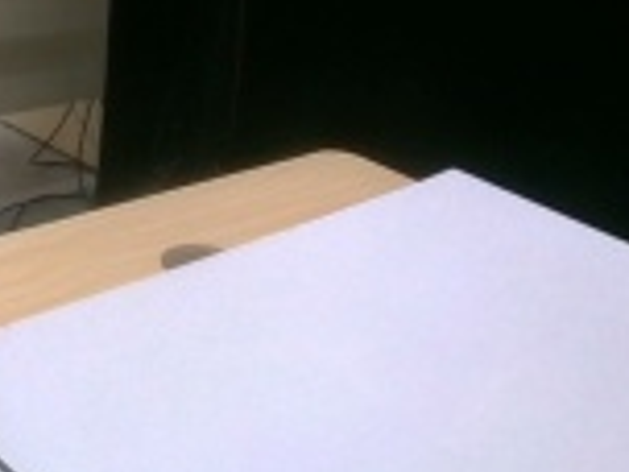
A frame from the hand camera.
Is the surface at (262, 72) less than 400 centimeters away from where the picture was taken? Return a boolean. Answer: true
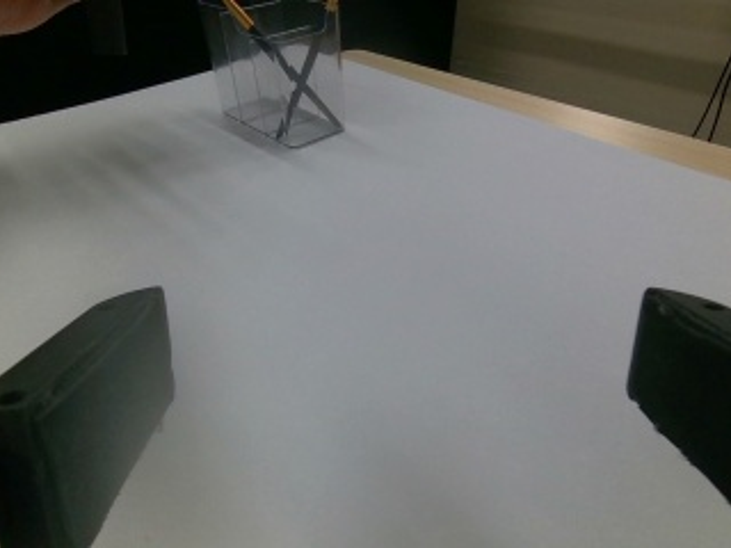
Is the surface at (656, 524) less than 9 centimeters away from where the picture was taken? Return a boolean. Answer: false
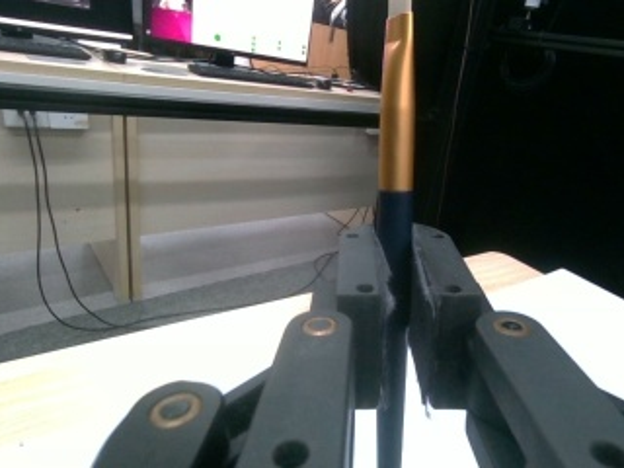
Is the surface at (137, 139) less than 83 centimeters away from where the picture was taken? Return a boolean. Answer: false
